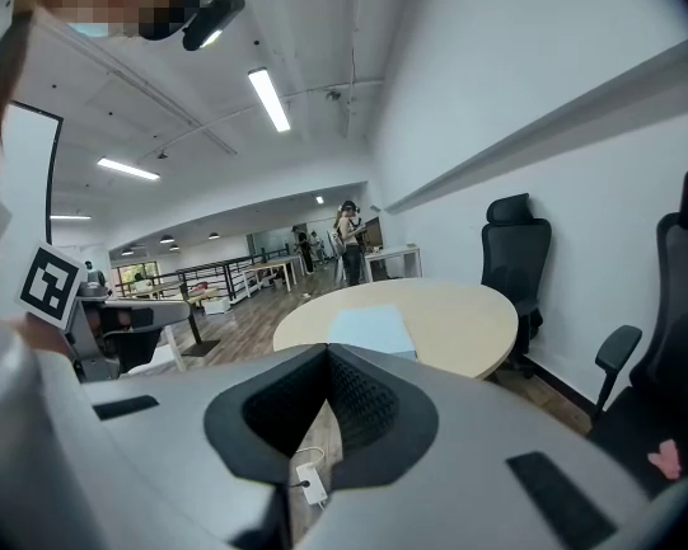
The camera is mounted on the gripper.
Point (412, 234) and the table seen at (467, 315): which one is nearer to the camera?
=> the table seen at (467, 315)
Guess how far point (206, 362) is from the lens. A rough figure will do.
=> 6 feet
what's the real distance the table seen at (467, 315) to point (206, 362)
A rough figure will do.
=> 8 feet
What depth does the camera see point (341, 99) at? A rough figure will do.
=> 7 feet
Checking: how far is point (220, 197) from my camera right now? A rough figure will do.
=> 12 feet
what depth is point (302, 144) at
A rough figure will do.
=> 11 feet
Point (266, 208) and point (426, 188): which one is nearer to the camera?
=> point (426, 188)
